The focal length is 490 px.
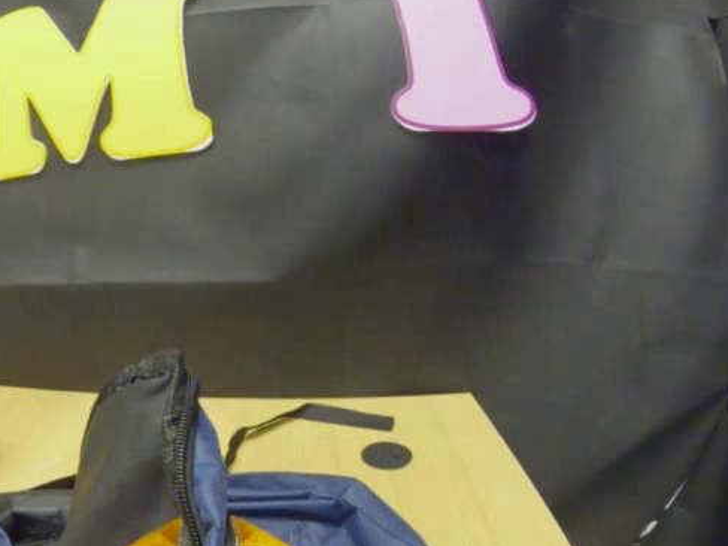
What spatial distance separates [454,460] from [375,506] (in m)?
0.183

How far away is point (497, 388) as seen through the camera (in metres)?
0.631

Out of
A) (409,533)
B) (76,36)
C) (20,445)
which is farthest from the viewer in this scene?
(76,36)

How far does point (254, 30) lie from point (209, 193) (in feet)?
0.795

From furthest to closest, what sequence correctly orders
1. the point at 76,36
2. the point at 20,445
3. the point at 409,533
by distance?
the point at 76,36, the point at 20,445, the point at 409,533

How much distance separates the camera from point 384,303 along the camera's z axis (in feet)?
1.944

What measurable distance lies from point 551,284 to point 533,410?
19.4 cm

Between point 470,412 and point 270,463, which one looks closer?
point 270,463

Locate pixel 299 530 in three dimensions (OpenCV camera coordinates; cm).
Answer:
(-3.8, 22.1, 32.8)

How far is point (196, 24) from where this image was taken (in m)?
0.528

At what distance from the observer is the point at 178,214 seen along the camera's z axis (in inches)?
21.95

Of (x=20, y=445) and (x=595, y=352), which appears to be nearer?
(x=20, y=445)

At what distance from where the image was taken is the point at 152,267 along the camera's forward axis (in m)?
0.564

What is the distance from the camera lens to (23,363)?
1.942ft

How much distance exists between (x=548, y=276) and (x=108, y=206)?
1.823 ft

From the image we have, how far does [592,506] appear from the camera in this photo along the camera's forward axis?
634mm

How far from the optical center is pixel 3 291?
56.4 centimetres

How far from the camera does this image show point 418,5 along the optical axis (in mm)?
496

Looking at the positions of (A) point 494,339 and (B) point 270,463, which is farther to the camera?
(A) point 494,339

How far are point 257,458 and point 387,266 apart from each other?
0.938ft

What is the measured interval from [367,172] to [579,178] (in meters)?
0.258

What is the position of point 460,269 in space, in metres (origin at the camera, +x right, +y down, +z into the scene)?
(0.116, -0.008, 0.582)

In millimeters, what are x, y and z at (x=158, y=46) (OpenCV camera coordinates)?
(-228, -341, 533)
